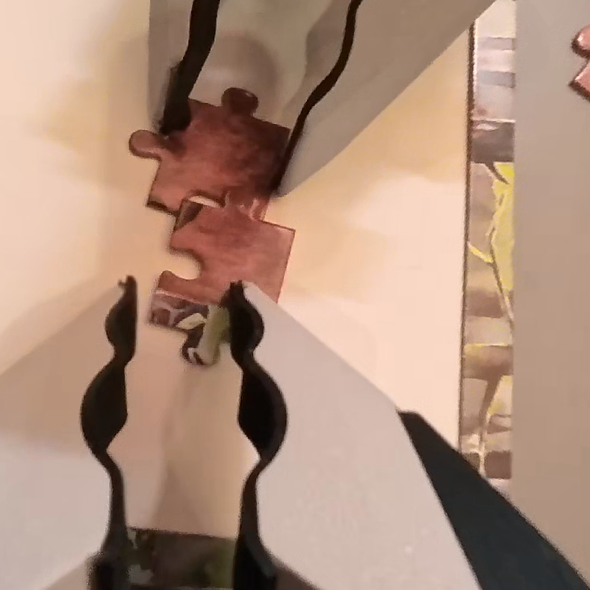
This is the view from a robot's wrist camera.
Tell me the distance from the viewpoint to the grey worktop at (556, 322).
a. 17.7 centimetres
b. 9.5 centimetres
a

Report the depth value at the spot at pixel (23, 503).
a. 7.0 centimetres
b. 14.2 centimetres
a

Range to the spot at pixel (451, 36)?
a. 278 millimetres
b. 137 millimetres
b

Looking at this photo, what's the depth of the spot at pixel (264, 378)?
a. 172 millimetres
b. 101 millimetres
b

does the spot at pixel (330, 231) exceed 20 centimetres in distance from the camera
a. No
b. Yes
a

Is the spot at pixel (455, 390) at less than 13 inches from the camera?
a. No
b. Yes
b

